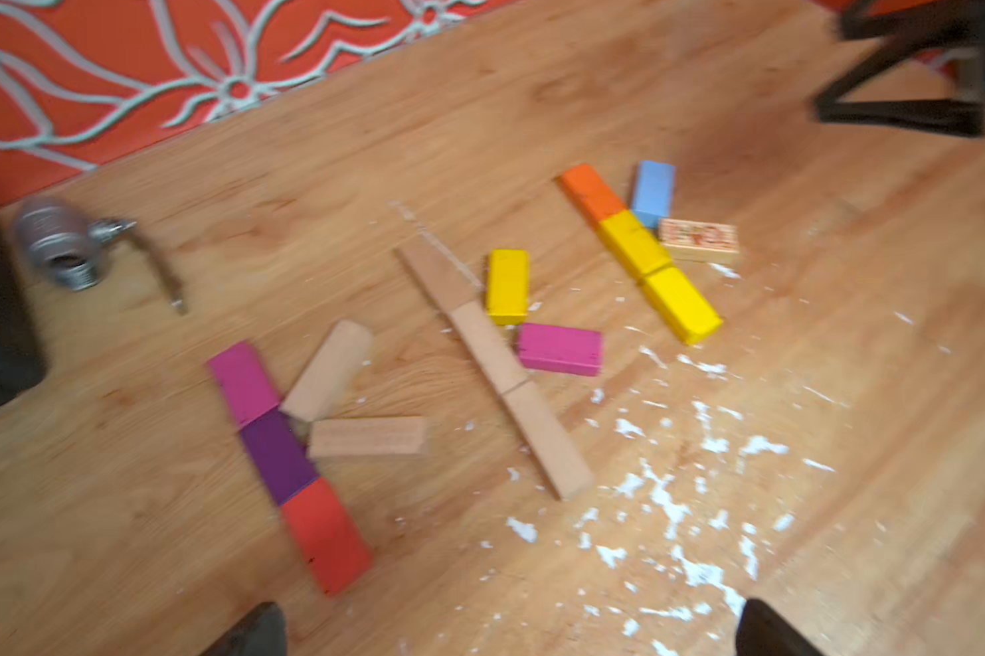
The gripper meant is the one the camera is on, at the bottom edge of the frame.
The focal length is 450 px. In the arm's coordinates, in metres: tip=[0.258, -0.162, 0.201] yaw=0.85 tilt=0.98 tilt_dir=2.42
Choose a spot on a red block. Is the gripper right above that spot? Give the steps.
Red block: at (326, 534)
Where the gripper would land: (512, 630)
Error right in the picture ~ -0.110 m
Error up in the picture ~ 0.048 m
Picture right, in the arm's axes = (cos(yaw), sin(yaw)) = (cos(0.85), sin(0.85)) = (0.660, 0.751)
Picture up, in the arm's axes = (-sin(yaw), cos(yaw)) = (-0.751, 0.660)
Move = error right * picture right + error up * picture up = -0.110 * (0.660, 0.751) + 0.048 * (-0.751, 0.660) = (-0.109, -0.051) m
Target = tip + move = (0.258, -0.162) + (-0.109, -0.051) = (0.149, -0.213) m
Length of the move = sqrt((-0.109)**2 + (-0.051)**2) = 0.120 m
Lined up (within 0.02 m)? 0.120 >= 0.02, so no
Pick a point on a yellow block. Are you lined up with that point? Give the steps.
Yellow block: at (671, 293)
Where the gripper would land: (512, 630)
Error right in the picture ~ 0.126 m
Error up in the picture ~ 0.213 m
Picture right, in the arm's axes = (cos(yaw), sin(yaw)) = (cos(0.85), sin(0.85)) = (0.660, 0.751)
Picture up, in the arm's axes = (-sin(yaw), cos(yaw)) = (-0.751, 0.660)
Move = error right * picture right + error up * picture up = 0.126 * (0.660, 0.751) + 0.213 * (-0.751, 0.660) = (-0.077, 0.235) m
Target = tip + move = (0.258, -0.162) + (-0.077, 0.235) = (0.181, 0.073) m
Length of the move = sqrt((-0.077)**2 + 0.235**2) = 0.247 m
Lined up (within 0.02 m)? 0.247 >= 0.02, so no
